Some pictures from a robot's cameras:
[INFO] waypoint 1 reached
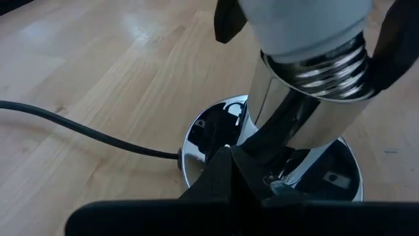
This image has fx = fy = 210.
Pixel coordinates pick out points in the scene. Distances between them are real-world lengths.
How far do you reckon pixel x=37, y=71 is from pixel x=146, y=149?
5.3 in

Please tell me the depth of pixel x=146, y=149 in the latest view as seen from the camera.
5.1 in

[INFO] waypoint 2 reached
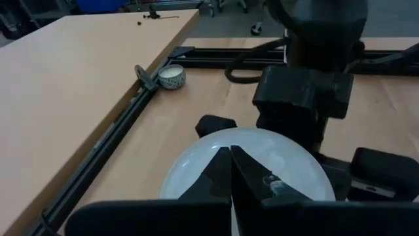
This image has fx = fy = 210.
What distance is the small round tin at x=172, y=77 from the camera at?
16.4 in

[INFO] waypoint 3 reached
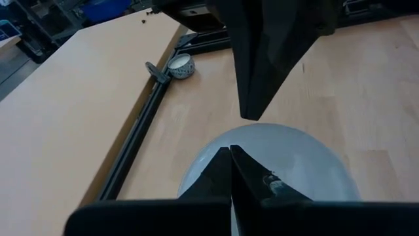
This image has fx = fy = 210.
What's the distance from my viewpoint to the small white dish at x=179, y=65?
18.8 in

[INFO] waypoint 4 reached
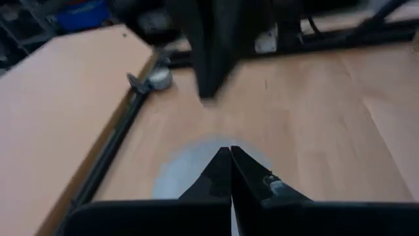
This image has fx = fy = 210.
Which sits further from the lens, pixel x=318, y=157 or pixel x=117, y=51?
pixel x=117, y=51

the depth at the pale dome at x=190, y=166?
14.2 in

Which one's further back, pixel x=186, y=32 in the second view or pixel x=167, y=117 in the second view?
pixel x=186, y=32 in the second view

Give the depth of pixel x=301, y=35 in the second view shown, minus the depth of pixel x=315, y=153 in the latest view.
-7.0 in

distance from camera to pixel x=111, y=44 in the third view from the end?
23.4 in

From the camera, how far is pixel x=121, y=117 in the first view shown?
6.0 in

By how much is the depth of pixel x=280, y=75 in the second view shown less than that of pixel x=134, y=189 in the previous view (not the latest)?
7.3 in

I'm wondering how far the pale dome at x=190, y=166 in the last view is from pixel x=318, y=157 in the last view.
8.2 in

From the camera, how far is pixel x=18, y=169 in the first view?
4.8 in

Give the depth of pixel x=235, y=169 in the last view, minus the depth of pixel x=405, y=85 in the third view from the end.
-11.0 in

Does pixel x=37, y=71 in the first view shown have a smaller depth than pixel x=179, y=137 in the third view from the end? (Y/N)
Y

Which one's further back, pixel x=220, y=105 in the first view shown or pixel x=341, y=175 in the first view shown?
pixel x=220, y=105 in the first view shown

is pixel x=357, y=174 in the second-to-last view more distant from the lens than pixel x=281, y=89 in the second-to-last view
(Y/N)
N

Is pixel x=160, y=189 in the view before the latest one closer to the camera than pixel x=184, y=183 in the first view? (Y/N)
N

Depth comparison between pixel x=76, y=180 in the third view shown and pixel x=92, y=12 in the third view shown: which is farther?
pixel x=92, y=12 in the third view shown

